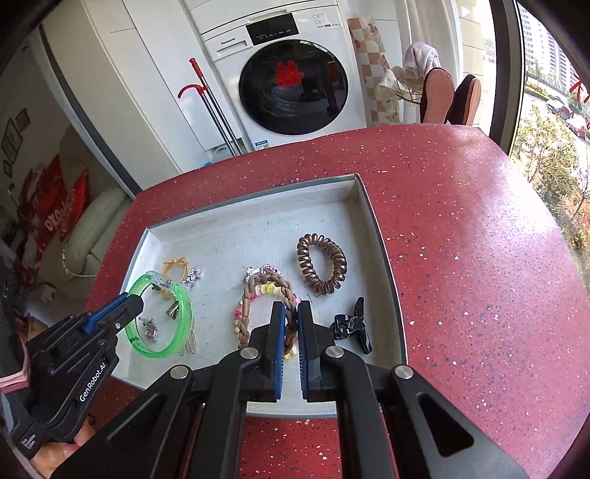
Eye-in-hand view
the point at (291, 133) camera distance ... 41 inches
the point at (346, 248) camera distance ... 8 inches
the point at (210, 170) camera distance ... 15 inches
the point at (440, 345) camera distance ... 5 inches
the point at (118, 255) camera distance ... 13 inches
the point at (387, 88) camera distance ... 24 inches
